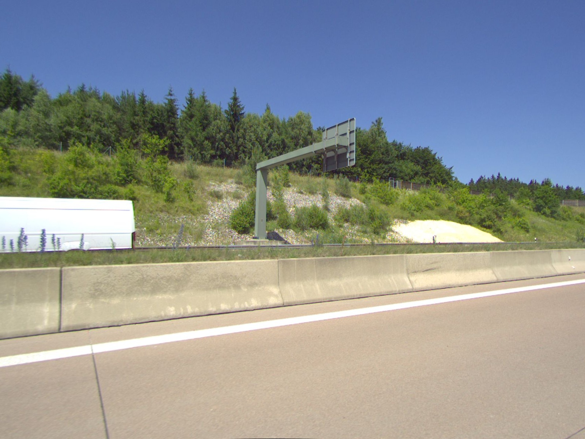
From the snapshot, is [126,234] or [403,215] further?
[403,215]

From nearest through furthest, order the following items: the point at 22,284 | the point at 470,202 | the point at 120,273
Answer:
1. the point at 22,284
2. the point at 120,273
3. the point at 470,202

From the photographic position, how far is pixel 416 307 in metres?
6.48

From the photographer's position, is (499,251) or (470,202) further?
(470,202)

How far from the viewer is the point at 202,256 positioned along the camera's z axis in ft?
20.2

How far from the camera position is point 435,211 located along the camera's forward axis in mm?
56296

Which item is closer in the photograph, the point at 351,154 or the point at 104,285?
the point at 104,285

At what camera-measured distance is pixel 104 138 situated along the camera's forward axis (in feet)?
193

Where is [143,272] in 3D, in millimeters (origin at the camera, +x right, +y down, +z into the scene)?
(-2280, 775, 5420)

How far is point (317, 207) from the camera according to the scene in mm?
39461

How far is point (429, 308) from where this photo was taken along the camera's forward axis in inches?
251

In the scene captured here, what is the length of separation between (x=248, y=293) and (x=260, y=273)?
1.44 ft

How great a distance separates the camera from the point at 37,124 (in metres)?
48.3

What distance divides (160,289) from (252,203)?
3109 centimetres

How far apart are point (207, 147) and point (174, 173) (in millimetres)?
23253

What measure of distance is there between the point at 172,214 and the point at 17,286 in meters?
9.85

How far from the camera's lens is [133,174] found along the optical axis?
38.7m

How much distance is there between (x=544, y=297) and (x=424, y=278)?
2.34 meters

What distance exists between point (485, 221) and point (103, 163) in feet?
173

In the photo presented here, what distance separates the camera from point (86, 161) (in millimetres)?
36851

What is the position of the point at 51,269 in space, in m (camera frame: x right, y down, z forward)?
(-3.32, 0.66, 4.80)

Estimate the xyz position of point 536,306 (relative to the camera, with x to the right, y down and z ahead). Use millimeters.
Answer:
(4487, 1546, 6831)

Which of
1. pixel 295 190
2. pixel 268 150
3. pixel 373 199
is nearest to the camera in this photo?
pixel 295 190
